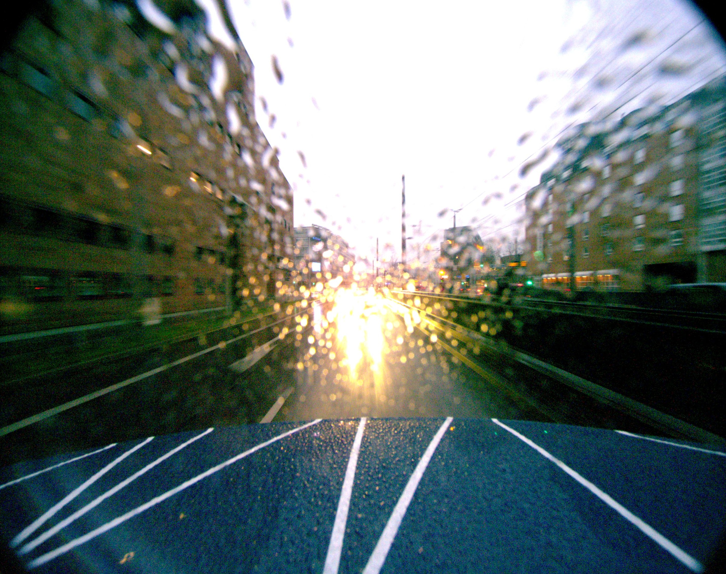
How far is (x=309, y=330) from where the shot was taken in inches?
406

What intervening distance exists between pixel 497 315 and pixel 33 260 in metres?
13.5

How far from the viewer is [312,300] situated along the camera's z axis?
33.2 m

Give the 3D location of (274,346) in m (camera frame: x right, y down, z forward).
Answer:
(-2.71, 1.70, 7.71)

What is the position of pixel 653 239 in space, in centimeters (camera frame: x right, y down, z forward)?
(3475, -610, 3068)

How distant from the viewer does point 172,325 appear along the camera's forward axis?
36.5 ft

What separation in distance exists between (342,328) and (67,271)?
9525 mm

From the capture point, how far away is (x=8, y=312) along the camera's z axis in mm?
7181

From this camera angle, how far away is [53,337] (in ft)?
26.9

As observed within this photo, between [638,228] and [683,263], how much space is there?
19.8ft

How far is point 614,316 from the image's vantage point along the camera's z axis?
11812 mm

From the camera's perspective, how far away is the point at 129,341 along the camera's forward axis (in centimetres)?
808

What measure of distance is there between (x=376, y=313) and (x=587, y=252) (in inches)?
1709

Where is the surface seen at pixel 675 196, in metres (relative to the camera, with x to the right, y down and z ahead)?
(34.84, -10.46, 28.58)

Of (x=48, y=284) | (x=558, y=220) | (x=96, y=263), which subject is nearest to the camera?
(x=48, y=284)

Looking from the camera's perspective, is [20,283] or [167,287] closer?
[20,283]

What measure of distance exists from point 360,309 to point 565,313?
11524 mm

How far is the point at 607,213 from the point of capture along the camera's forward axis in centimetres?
3680

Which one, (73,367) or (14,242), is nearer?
(73,367)

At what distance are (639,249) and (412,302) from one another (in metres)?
38.2

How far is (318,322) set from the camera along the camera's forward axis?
12368mm

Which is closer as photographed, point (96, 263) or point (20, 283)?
point (20, 283)

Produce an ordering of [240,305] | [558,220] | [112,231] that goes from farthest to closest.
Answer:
[558,220] → [240,305] → [112,231]
